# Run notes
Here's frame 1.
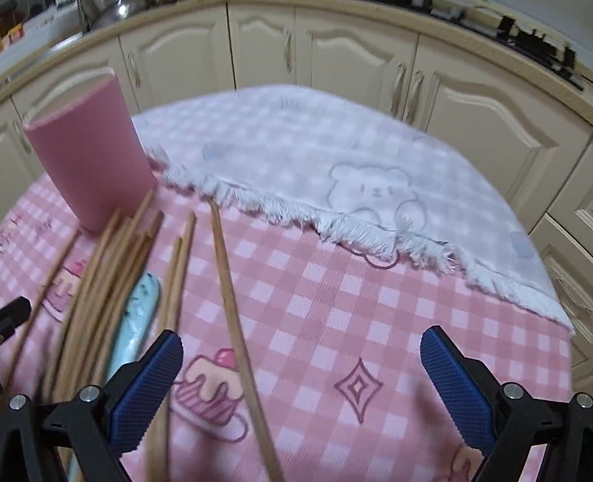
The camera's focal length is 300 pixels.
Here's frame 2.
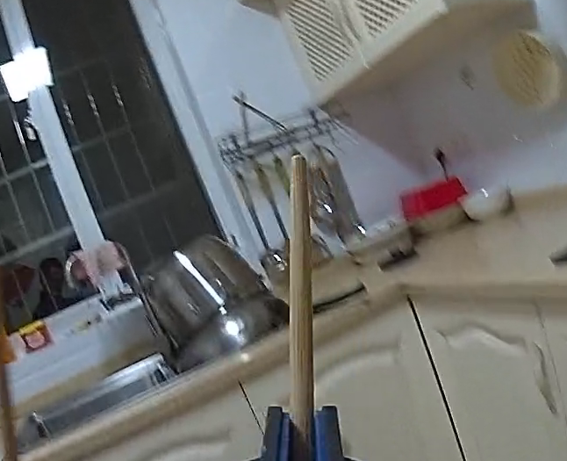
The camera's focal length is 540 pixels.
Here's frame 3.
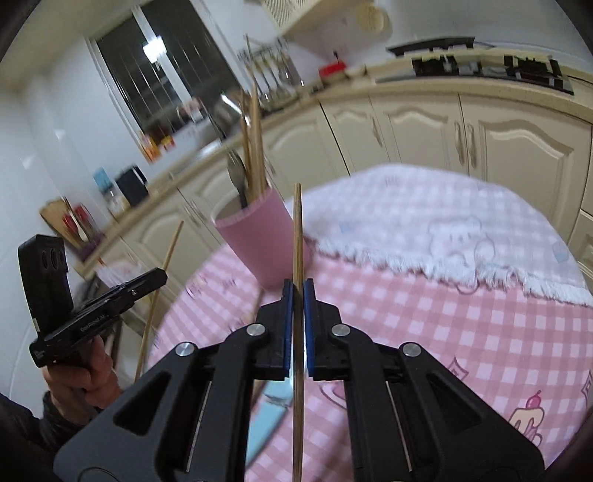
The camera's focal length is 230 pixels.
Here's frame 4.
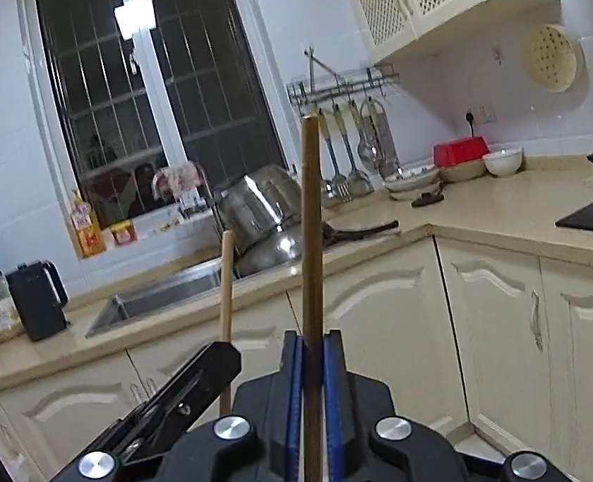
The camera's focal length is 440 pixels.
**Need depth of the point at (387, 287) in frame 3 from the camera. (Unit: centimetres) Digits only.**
20.7

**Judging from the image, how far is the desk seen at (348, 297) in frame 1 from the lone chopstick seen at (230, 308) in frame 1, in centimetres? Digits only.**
6.9

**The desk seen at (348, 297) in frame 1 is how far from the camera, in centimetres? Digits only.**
17.0

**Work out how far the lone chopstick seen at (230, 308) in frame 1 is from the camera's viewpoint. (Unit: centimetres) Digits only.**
16.6

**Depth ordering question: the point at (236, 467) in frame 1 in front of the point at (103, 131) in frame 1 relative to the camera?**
yes

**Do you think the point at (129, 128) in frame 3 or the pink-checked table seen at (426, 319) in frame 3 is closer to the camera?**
pink-checked table seen at (426, 319) in frame 3

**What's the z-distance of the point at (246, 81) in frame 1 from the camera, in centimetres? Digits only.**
106.8

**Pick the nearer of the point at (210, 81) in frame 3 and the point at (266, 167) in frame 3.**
point at (266, 167) in frame 3

